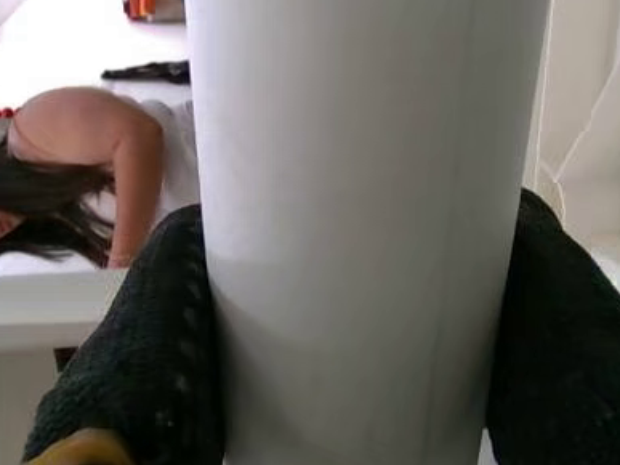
**Question:** I'd like the distance from the camera to the surface at [615, 141].
**Answer:** 285 mm

**Question:** Taking depth into account, what's the distance between the surface at [615, 141] and the surface at [550, 379]?
**Answer:** 248 mm

**Question:** Give me the depth of the surface at [378, 218].
**Answer:** 61 mm

**Question:** Quick one: depth of the surface at [136, 382]?
**Answer:** 60 mm

**Question:** Give the 3D distance separating the surface at [378, 218] and the surface at [452, 100].
**Answer:** 13 mm

**Question:** need distance the surface at [273, 307] to the surface at [136, 382]
**Answer:** 15 mm

**Question:** depth from camera for the surface at [452, 100]
**Answer:** 58 mm

